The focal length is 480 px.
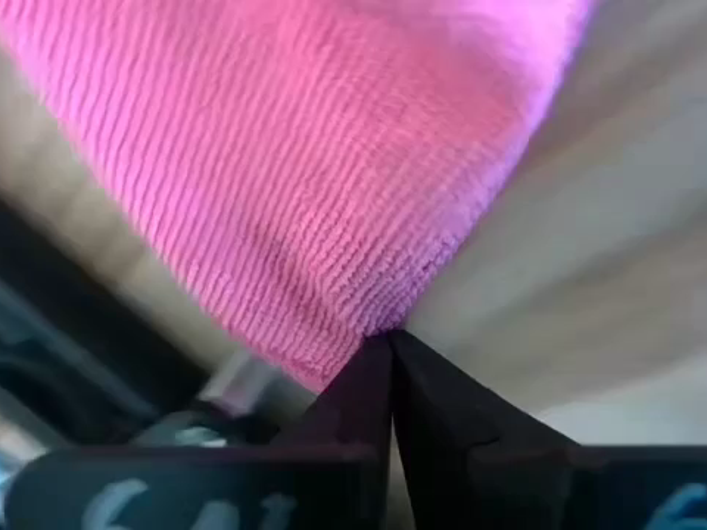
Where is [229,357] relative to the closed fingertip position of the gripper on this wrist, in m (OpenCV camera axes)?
(-0.039, 0.003, 0.010)

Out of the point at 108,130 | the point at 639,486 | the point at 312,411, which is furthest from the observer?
the point at 108,130

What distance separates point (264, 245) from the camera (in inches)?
3.76

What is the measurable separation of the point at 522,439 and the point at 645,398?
0.05 m

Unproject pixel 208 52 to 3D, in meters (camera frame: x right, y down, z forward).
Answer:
(-0.024, -0.035, 0.078)

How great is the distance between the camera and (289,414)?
124mm

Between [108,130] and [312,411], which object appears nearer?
[312,411]

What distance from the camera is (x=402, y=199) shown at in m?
0.08

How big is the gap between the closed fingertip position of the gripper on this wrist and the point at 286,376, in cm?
2.7

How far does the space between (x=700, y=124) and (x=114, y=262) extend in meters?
0.12

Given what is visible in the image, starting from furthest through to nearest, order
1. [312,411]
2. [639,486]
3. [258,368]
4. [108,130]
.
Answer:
[258,368]
[108,130]
[312,411]
[639,486]

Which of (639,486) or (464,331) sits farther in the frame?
(464,331)

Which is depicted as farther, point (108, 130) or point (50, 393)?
point (50, 393)

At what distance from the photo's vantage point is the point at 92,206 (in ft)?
0.35

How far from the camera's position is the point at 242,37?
7.5cm

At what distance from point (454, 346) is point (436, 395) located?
0.03 metres

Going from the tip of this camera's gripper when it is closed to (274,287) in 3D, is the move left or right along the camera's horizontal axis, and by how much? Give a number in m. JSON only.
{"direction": "left", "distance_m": 0.025}

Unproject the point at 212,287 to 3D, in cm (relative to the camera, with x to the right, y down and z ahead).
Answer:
(-3.1, 0.5, 10.3)

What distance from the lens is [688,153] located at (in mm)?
69

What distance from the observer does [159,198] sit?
95 millimetres

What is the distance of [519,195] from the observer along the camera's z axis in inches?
3.11

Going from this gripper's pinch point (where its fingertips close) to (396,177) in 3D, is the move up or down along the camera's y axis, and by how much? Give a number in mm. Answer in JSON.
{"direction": "up", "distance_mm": 35}

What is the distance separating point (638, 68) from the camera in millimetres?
65

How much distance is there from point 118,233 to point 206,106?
0.139 ft

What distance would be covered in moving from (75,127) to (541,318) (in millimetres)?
96

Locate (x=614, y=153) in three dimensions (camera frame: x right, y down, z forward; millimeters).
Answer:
(39, -17, 72)

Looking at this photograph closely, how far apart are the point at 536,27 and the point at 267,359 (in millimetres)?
85
